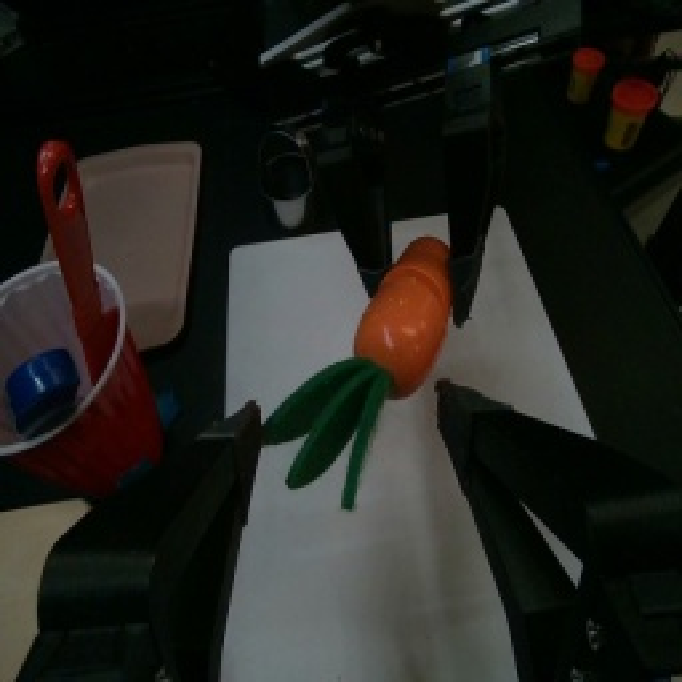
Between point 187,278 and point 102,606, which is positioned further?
point 187,278

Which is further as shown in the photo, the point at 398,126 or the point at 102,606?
the point at 398,126

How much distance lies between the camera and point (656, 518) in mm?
73

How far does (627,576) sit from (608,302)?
0.357m

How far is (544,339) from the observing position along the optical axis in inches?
13.99

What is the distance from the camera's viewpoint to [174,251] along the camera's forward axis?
41.8 centimetres

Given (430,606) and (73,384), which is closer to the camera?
(73,384)

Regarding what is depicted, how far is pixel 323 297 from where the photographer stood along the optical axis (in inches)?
15.17

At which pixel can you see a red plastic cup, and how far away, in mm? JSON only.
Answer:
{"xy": [126, 432], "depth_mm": 261}

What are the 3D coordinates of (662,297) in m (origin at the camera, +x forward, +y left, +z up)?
(0.369, -0.286, 0.032)

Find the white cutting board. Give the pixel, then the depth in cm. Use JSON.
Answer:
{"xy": [403, 574], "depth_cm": 28.0}

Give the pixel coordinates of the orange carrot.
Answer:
(403,305)

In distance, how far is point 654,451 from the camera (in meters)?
0.310

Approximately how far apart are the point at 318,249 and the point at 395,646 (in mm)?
266

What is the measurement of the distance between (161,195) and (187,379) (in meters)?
0.189

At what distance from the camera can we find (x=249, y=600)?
278 mm

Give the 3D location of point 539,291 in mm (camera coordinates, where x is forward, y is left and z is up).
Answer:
(378, -179, 36)

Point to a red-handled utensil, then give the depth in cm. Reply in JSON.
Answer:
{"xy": [70, 241], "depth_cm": 19.4}

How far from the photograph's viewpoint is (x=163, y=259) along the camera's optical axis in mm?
414

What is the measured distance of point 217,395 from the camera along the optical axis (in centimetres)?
34.7

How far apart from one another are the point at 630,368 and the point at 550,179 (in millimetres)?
178
